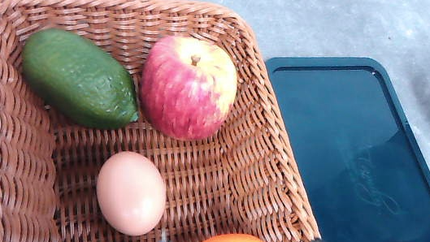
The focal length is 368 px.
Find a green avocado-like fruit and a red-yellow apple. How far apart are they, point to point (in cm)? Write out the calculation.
Green avocado-like fruit: pixel (79, 76), depth ~ 24.6 cm
Red-yellow apple: pixel (189, 85), depth ~ 25.1 cm
Gap in the image plane ~ 7.2 cm
Depth gap = 25.1 - 24.6 = 0.5 cm
Total distance = sqrt(gap in the image plane**2 + depth gap**2) = sqrt(7.2**2 + 0.5**2) = 7.2 cm
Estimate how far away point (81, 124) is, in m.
0.270
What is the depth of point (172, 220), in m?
0.281
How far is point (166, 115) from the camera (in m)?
0.264
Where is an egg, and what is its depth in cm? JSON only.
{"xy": [130, 193], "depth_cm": 23.8}
